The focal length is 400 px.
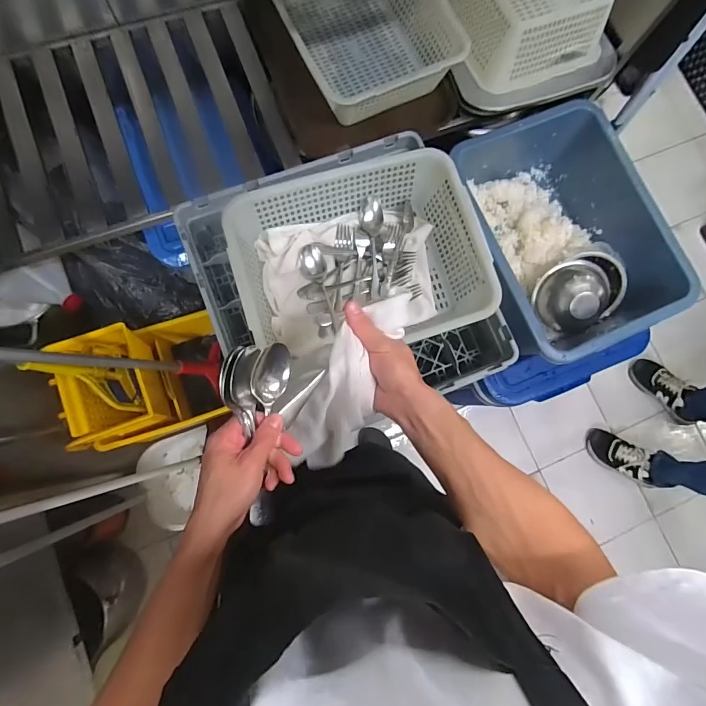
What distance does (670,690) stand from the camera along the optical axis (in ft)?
0.612

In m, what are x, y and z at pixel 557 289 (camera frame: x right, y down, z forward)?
(0.475, -0.147, 0.924)

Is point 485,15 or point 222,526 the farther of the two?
point 485,15

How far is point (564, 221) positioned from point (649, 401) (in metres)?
0.867

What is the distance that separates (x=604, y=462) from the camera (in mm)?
1402

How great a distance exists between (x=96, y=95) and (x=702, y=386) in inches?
76.84

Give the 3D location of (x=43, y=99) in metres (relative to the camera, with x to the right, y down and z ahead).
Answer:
(-0.642, -0.527, 0.827)

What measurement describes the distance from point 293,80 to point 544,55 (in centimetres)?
53.4

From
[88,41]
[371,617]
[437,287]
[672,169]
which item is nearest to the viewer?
[371,617]

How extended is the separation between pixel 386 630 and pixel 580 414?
144.0 cm

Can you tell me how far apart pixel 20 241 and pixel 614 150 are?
1260 mm

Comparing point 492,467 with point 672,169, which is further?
point 672,169

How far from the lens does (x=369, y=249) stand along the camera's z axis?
0.730 meters

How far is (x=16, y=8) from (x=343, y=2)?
643 millimetres

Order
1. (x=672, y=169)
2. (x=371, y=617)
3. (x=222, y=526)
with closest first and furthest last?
(x=371, y=617) < (x=222, y=526) < (x=672, y=169)

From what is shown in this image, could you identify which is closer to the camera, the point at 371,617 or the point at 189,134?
the point at 371,617

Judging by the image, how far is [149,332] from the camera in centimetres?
109.7

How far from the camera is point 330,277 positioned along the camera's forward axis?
729 millimetres

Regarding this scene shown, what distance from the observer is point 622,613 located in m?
0.270

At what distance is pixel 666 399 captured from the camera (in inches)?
56.11

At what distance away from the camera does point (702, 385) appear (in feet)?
4.560

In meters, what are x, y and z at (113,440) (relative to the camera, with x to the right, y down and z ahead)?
(-0.615, 0.223, 1.020)

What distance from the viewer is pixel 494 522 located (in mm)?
374
